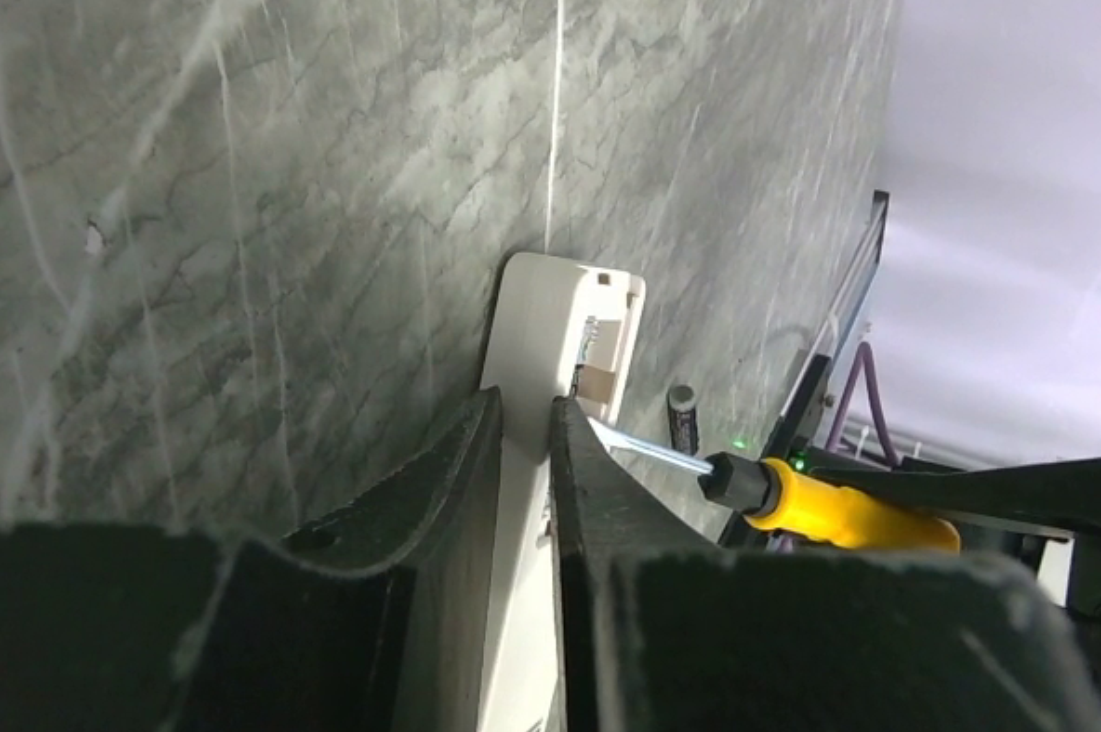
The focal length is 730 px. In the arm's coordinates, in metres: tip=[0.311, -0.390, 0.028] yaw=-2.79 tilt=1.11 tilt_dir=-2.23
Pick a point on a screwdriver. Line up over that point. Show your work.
Screwdriver: pixel (774, 496)
Going straight down, the gripper lands at: (519, 408)
Offset right in the picture ≈ 0.054 m
Offset up in the picture ≈ -0.039 m
Picture right, in the arm's axes = (cos(yaw), sin(yaw)) = (cos(-2.79), sin(-2.79)) = (-0.939, -0.344)
Picture up, in the arm's axes = (-sin(yaw), cos(yaw)) = (0.344, -0.939)
Move = offset right × picture right + offset up × picture up = 0.054 × (-0.939, -0.344) + (-0.039) × (0.344, -0.939) = (-0.064, 0.018) m
New position = tip + move = (0.311, -0.390) + (-0.064, 0.018) = (0.247, -0.372) m
Length of the move = √((-0.064)² + 0.018²) = 0.066 m
Lined up before the move (within 0.02 m)? 0.066 ≥ 0.02, so no
